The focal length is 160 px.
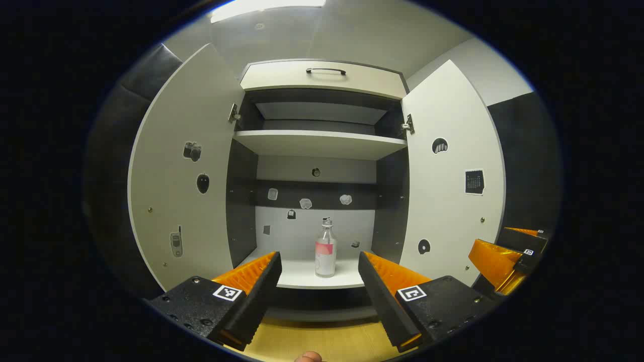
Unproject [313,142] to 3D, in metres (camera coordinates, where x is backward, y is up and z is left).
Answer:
(-0.460, 0.136, 0.025)

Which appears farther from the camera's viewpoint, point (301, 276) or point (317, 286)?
point (301, 276)

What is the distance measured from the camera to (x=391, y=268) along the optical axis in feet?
0.34

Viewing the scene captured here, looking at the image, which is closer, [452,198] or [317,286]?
[452,198]

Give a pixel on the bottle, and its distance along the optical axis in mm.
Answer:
[325, 250], 397 mm

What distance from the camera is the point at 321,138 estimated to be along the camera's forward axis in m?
0.42

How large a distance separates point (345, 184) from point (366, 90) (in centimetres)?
40.6

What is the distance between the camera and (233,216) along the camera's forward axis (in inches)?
16.34

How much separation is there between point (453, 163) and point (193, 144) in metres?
0.47

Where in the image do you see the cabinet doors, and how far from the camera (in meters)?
(186, 171), 0.196 meters

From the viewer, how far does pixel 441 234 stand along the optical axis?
0.23 meters

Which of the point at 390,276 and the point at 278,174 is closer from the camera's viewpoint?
the point at 390,276

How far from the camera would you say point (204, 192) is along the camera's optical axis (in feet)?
0.83

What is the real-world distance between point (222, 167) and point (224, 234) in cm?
18.6

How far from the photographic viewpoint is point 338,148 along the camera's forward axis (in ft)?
1.69

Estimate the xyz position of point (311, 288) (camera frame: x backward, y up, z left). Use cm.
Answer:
(-35.1, -32.9, 2.8)

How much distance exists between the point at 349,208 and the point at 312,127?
416 millimetres

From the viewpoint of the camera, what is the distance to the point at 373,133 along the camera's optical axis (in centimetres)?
65.4

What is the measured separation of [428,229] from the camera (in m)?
0.28
